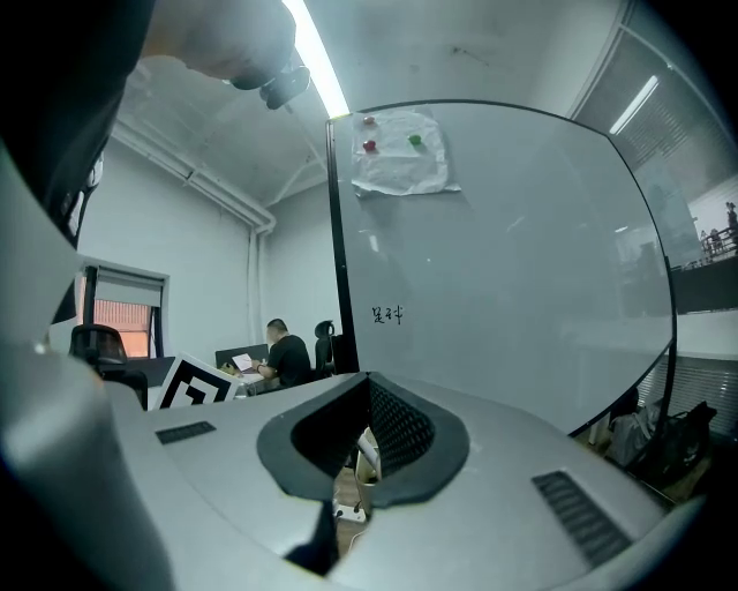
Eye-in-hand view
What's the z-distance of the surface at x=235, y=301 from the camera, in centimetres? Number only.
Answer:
208
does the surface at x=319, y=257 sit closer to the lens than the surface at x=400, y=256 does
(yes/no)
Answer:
No
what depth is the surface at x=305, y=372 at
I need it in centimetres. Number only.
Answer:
160
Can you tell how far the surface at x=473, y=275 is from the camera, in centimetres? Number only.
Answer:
26
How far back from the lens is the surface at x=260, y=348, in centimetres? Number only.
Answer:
215
